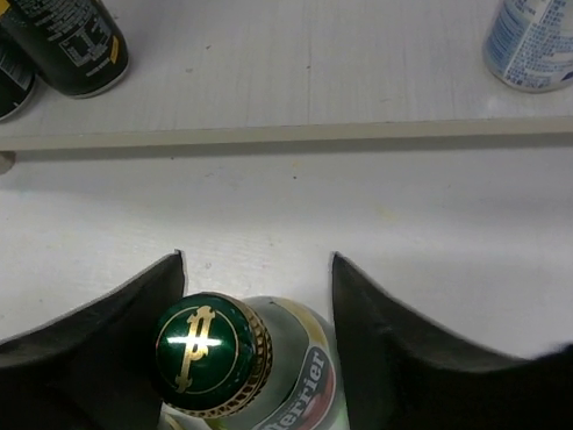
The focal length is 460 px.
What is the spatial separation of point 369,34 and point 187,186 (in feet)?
0.513

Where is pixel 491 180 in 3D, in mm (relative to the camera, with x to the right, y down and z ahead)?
(133, -22, 299)

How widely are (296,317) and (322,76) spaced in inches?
6.22

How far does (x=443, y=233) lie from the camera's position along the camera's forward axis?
0.954 ft

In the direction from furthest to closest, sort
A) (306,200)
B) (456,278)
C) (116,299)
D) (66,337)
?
(306,200)
(456,278)
(116,299)
(66,337)

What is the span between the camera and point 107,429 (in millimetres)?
86

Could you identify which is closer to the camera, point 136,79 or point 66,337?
point 66,337

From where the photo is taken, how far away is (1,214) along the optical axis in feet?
1.089

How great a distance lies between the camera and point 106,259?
309 mm

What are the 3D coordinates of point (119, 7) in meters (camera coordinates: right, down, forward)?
(-0.114, -0.142, 0.306)

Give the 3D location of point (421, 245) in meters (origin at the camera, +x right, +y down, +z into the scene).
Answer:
(0.084, 0.019, 0.289)

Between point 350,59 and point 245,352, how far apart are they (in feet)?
0.702

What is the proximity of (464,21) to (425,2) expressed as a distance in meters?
0.026

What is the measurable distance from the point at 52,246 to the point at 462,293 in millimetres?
275

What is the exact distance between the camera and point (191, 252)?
0.999 ft

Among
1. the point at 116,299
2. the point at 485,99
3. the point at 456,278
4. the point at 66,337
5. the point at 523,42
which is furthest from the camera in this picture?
the point at 456,278

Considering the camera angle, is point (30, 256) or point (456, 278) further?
point (30, 256)

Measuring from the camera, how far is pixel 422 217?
296mm

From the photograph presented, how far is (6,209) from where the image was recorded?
1.093ft

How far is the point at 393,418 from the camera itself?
73mm

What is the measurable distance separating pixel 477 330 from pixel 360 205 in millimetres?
102

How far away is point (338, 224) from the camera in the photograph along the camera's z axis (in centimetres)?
30.0
